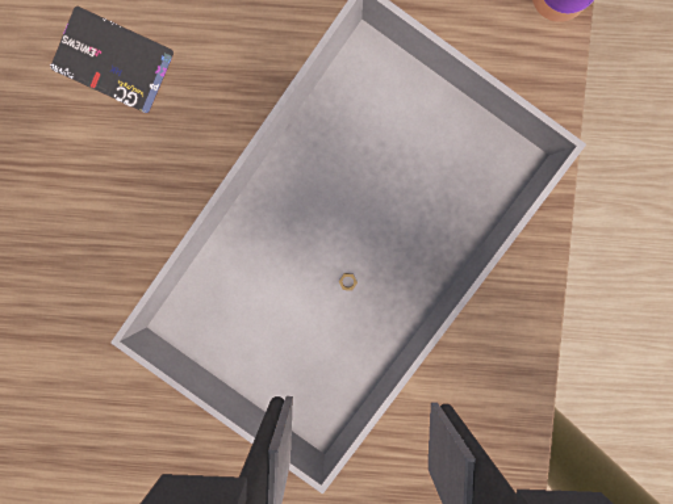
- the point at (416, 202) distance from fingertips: 26 cm
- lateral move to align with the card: 18 cm left
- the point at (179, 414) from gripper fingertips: 30 cm
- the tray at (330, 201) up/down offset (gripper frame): 9 cm up
